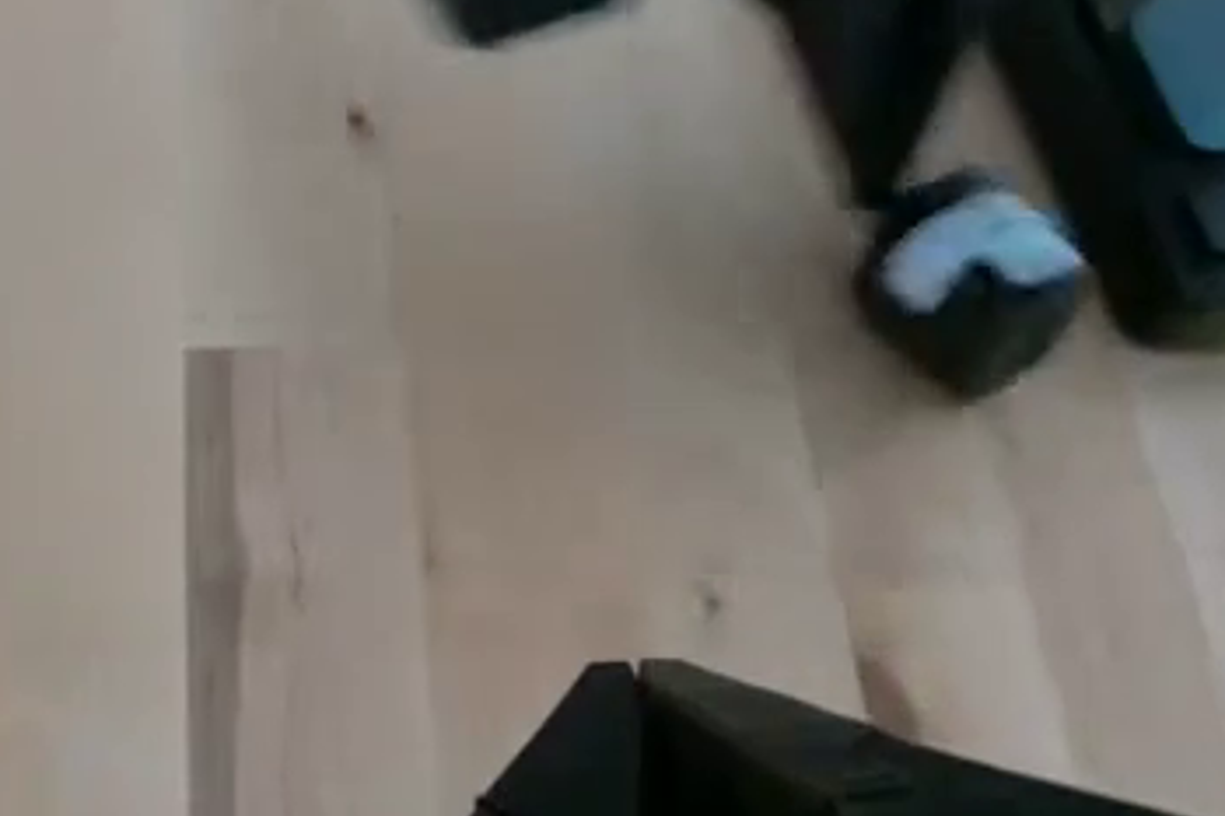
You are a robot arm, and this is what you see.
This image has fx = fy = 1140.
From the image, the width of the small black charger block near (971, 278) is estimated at 4.8 cm.
